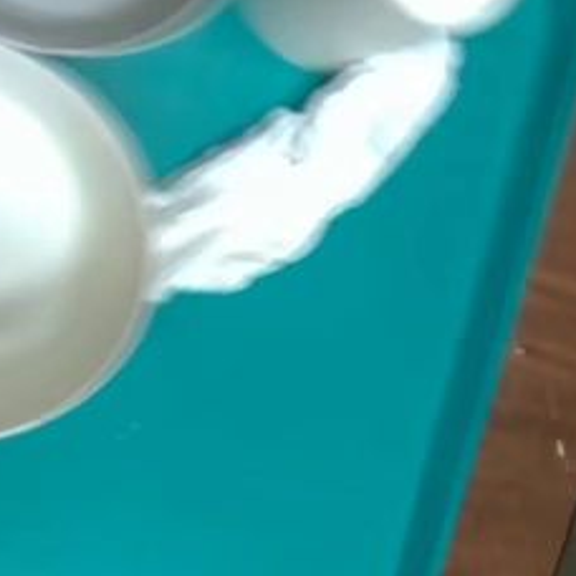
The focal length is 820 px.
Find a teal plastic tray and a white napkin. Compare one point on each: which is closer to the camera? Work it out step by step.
Teal plastic tray: at (170, 554), depth ≈ 35.0 cm
White napkin: at (248, 208), depth ≈ 30.3 cm
Depths: 30.3 < 35.0
Answer: white napkin
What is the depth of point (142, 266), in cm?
26.1
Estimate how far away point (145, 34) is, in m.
0.254
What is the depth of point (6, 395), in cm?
26.7
